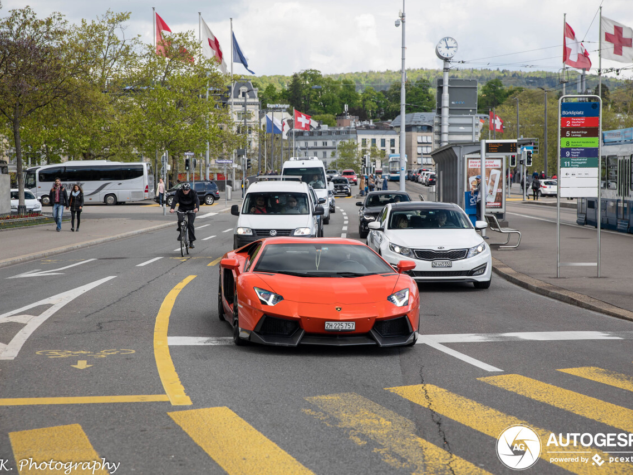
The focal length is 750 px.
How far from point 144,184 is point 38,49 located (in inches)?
1104

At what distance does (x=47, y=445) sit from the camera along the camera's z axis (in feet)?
15.1

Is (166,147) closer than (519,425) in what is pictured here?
No

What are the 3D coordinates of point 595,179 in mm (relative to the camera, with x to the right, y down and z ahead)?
(5039, -1044, 13536)

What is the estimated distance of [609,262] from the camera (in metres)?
16.2

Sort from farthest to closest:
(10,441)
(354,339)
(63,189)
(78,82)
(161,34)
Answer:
(161,34) → (78,82) → (63,189) → (354,339) → (10,441)

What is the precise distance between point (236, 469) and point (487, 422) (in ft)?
6.06

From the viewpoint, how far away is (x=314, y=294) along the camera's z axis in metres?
7.53

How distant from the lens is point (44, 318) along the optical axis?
9.64m

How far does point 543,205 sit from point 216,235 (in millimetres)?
34657

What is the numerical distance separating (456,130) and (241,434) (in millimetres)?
28221

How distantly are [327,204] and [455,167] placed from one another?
842 centimetres

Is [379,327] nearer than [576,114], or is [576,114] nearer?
[379,327]

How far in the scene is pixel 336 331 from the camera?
23.9 ft

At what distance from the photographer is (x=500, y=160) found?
26.6 metres

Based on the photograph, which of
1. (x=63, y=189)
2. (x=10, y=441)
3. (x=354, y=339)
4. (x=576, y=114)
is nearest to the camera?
(x=10, y=441)

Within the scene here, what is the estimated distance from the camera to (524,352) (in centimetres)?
765

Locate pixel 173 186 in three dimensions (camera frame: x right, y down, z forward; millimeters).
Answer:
(-12021, -4320, 63170)

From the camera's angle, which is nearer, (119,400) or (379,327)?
(119,400)

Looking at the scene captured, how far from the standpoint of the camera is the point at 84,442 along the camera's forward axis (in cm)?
468

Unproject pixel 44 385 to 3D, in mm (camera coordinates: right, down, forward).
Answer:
(-2240, 1216, 6171)

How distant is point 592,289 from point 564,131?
3.13 m

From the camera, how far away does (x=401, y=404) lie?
18.4 ft
